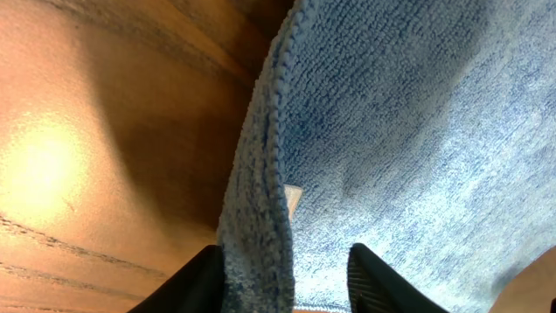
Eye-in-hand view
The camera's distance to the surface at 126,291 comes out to 0.10 metres.
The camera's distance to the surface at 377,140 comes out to 0.10 metres.
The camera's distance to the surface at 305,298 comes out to 0.14 metres.
